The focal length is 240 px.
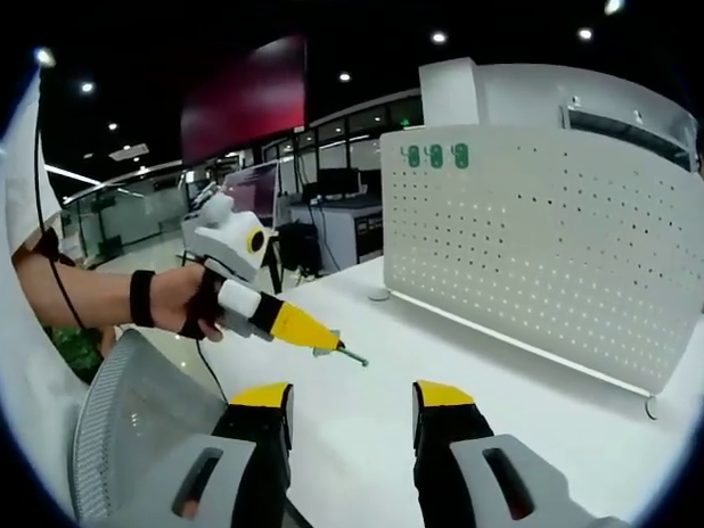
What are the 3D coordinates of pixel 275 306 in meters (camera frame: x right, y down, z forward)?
(-0.057, 0.032, 0.172)

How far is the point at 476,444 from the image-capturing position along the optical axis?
48mm

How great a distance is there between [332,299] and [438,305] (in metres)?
0.246

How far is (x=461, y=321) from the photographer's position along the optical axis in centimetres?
44.2

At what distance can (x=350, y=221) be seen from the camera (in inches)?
92.72

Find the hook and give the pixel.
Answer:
(340, 349)

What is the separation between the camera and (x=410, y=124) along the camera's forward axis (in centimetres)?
330.4

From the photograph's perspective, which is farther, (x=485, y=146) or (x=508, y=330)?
(x=508, y=330)

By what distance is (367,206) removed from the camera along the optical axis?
2503 millimetres

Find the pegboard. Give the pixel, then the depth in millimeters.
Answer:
[555,241], 266 millimeters

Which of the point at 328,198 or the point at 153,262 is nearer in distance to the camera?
the point at 328,198

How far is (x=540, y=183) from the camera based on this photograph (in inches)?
10.33

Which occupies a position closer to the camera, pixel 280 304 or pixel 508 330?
pixel 280 304

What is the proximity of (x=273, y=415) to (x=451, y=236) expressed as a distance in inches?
16.46

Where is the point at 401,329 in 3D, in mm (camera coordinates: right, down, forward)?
(95, 125, 441)

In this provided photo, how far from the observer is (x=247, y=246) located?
22.6 centimetres

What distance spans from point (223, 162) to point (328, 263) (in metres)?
3.779

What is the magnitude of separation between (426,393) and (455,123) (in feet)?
9.365

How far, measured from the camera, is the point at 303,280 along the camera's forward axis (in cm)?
260.9
